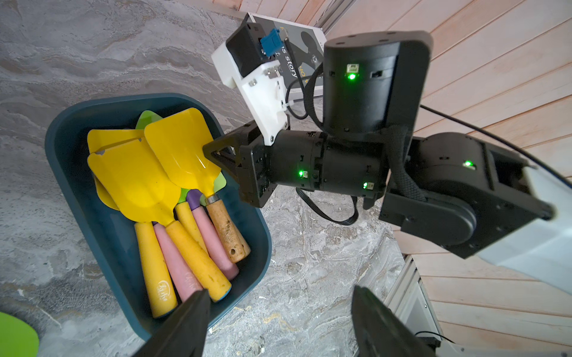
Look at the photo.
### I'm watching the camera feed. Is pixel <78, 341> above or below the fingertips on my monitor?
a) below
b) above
a

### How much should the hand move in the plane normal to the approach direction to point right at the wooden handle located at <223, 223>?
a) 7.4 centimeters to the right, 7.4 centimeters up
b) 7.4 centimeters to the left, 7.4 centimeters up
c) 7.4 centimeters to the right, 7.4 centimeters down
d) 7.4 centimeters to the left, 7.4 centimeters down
d

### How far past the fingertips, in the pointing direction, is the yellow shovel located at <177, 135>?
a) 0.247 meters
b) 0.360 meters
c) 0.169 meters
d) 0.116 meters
c

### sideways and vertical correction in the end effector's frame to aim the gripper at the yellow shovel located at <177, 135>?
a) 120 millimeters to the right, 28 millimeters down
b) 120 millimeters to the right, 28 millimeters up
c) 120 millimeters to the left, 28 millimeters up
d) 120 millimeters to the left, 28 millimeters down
c

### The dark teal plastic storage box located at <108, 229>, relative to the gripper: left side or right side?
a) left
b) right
a

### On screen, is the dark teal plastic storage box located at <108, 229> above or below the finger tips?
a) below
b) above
b

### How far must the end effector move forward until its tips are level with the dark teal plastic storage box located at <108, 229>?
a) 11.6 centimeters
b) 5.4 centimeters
a

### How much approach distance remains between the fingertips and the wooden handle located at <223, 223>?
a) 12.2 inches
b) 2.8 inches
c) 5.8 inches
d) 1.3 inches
c

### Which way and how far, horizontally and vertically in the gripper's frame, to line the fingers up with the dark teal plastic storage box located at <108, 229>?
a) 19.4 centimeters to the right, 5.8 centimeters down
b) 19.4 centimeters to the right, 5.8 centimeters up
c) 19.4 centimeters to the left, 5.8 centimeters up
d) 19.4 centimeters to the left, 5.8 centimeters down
d

